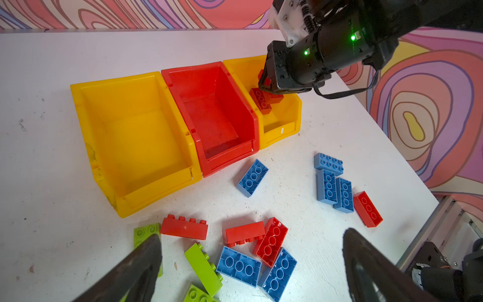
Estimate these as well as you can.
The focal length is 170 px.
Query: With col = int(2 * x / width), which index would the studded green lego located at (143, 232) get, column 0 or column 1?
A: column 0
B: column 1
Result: A: column 0
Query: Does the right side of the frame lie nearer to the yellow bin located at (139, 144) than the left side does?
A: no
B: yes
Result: A: no
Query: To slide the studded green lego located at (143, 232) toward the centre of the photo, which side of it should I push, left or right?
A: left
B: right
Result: A: left
